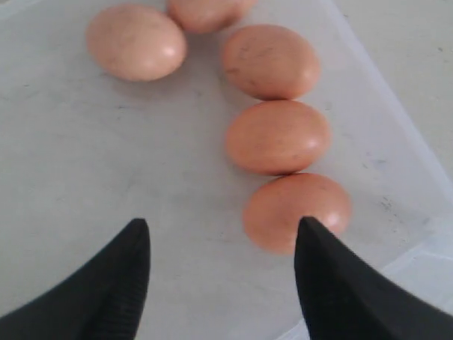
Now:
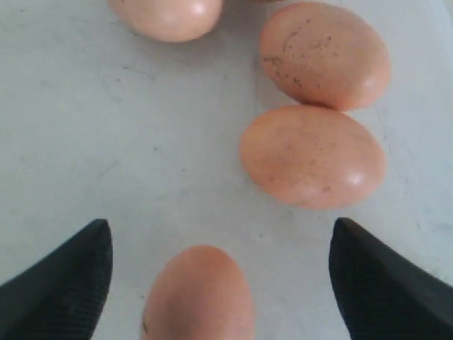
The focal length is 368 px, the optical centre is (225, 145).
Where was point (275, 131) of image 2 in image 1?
[248, 126]
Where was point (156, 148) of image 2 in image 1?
[161, 162]
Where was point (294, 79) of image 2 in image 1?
[252, 85]
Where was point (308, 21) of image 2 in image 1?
[251, 42]
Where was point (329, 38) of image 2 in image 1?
[269, 51]
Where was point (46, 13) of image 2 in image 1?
[45, 80]
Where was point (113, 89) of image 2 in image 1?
[115, 125]
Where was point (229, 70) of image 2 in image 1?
[200, 87]
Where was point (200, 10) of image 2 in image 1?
[171, 52]
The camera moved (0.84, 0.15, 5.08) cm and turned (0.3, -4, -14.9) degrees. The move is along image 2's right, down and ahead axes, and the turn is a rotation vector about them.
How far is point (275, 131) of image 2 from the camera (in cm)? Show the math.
Match in image 1: (248, 126)
Lens distortion: small
With the camera's turn undone = (248, 126) rotated by (-0.3, 4, 14.9) degrees = (278, 138)
Shift in y = 138 − 131 = 7 px, too small to triangulate
Estimated depth ≈ 14.3 cm
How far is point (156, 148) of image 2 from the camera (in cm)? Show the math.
Match in image 1: (161, 162)
Lens distortion: small
With the camera's turn undone = (161, 162) rotated by (-0.3, 4, 14.9) degrees = (184, 150)
Shift in x = 184 − 156 = 28 px
Pixels from centre = 184 − 225 = -41 px
Depth = (focal length × move right − pixels from centre × move ahead) / shift = (368 × 0.84 − (-41) × 5.08) / 28 = (309.12 − (-208.28)) / 28 = 517.4 / 28 = 18.5 cm
